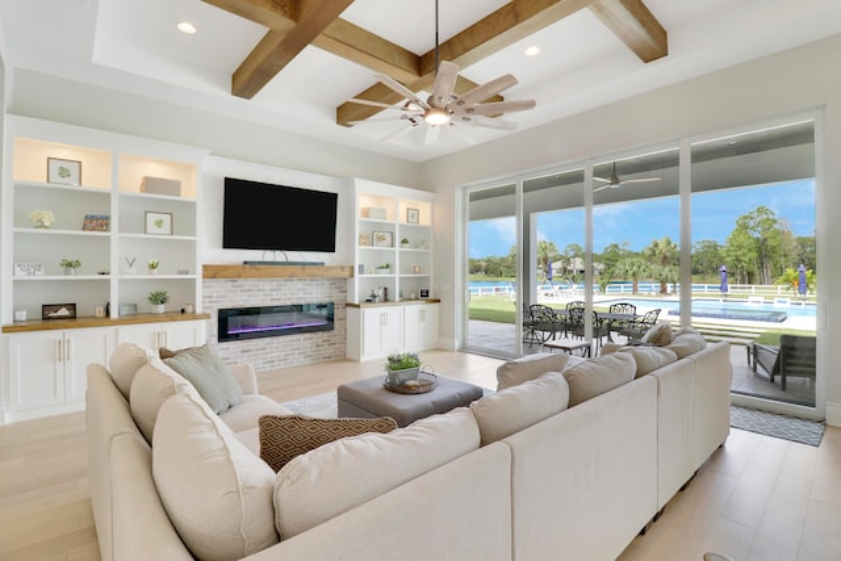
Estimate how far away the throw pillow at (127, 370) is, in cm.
199.6
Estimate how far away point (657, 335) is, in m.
3.13
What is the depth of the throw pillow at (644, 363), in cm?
230.1
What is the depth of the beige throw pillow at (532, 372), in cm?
222.7
